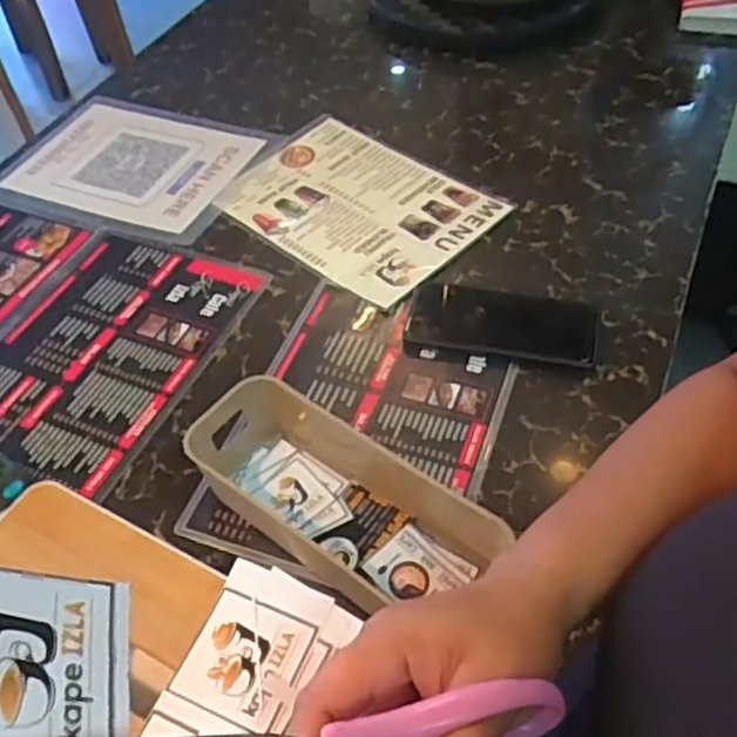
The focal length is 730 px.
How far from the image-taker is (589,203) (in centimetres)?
82.5

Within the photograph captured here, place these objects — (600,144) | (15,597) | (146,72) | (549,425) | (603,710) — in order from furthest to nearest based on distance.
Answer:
(146,72) > (600,144) > (549,425) > (603,710) > (15,597)

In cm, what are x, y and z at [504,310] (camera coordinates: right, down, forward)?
(13.0, -5.6, 70.3)

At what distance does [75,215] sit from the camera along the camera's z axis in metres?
0.866

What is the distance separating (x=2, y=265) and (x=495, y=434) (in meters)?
0.576

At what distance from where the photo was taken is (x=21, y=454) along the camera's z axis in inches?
25.06

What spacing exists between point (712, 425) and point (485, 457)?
0.844 feet

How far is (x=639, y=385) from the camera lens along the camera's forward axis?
0.645m

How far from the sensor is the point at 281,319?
0.725 meters

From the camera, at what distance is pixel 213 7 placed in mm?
1210

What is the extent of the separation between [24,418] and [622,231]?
63.0 cm

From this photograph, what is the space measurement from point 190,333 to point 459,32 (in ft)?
2.242

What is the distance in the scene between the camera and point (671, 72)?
1034mm

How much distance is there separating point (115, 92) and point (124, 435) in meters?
0.664

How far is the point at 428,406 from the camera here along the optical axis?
0.637 m

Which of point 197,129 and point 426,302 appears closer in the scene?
point 426,302

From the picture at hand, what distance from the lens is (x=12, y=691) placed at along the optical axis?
0.196 metres

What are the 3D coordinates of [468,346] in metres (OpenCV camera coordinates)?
(0.093, -0.020, 0.674)

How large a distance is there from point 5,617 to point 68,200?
0.790m

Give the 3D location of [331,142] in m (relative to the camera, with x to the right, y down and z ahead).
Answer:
(-0.047, -0.286, 0.925)

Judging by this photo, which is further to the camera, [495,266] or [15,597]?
[495,266]

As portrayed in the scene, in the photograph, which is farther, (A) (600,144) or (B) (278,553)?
(A) (600,144)

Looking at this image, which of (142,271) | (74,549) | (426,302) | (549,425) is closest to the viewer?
(74,549)
